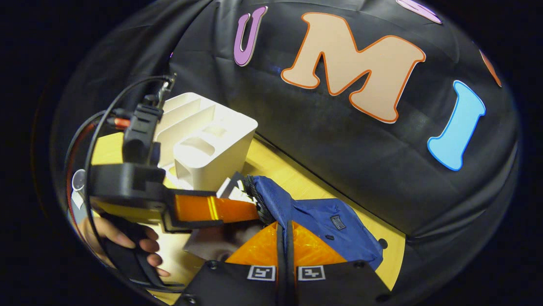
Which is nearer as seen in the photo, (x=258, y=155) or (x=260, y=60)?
(x=260, y=60)

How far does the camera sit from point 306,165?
1.971ft

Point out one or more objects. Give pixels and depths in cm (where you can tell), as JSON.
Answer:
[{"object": "bookshelf", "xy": [208, 142], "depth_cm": 35.2}, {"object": "schoolbag", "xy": [335, 229]}, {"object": "cable", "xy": [92, 142]}]

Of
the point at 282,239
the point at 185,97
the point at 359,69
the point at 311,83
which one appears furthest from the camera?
the point at 185,97

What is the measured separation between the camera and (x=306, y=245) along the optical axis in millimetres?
97

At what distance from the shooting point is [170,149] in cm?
39.2

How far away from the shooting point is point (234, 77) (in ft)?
1.884

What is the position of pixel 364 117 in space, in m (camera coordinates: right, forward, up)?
(0.257, 0.367, 0.115)

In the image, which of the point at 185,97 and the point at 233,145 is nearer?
the point at 233,145

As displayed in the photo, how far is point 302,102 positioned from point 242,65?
311 mm

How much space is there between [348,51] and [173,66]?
84.5cm

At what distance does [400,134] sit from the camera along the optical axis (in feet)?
1.041

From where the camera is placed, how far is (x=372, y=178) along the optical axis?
42.8cm

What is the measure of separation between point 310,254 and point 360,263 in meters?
0.037

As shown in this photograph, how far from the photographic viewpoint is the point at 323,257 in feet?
0.256

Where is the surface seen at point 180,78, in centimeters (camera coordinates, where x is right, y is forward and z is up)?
(-50.1, 63.8, 44.8)

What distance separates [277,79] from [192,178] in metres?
0.420

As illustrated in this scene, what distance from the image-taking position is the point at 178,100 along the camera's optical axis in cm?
49.4
